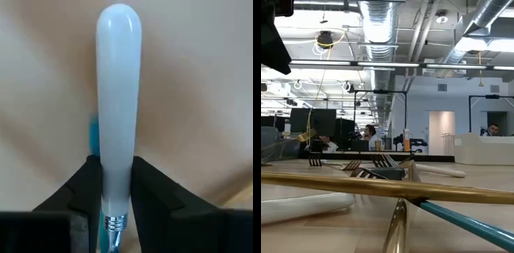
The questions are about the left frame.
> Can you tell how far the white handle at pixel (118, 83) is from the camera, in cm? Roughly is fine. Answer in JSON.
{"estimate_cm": 8}
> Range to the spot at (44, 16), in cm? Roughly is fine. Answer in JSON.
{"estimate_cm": 9}
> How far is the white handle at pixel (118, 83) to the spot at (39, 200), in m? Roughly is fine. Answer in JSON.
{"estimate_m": 0.08}
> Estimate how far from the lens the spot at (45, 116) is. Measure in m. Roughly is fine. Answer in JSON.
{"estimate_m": 0.11}
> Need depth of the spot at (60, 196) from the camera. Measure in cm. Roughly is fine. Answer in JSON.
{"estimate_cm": 7}
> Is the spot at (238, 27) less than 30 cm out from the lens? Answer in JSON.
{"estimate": true}
